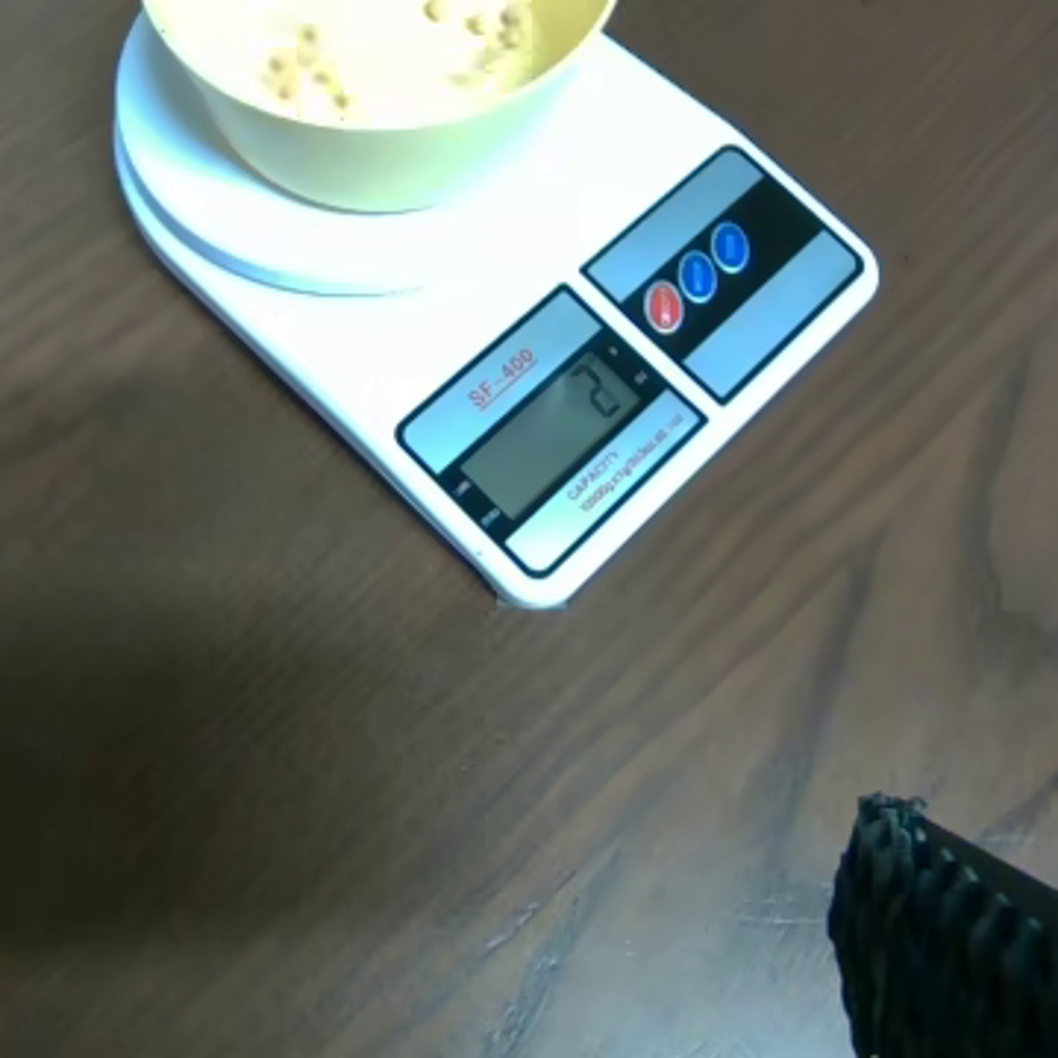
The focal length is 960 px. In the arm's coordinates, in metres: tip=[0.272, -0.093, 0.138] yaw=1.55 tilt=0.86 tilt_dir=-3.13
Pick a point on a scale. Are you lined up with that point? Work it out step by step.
Scale: at (539, 336)
Going straight down, the gripper lands at: (411, 906)
Gap right in the image ~ 0.035 m
Gap up in the image ~ 0.146 m
Image right, in the arm's axes = (cos(yaw), sin(yaw)) = (cos(1.55), sin(1.55)) = (0.021, 1.000)
Image up, in the arm's axes = (-sin(yaw), cos(yaw)) = (-1.000, 0.021)
Move = gap right * image right + gap up * image up = 0.035 * (0.021, 1.000) + 0.146 * (-1.000, 0.021) = (-0.145, 0.038) m
Target = tip + move = (0.272, -0.093) + (-0.145, 0.038) = (0.127, -0.055) m
Length of the move = sqrt((-0.145)**2 + 0.038**2) = 0.150 m
Lined up (within 0.02 m)? 0.150 >= 0.02, so no
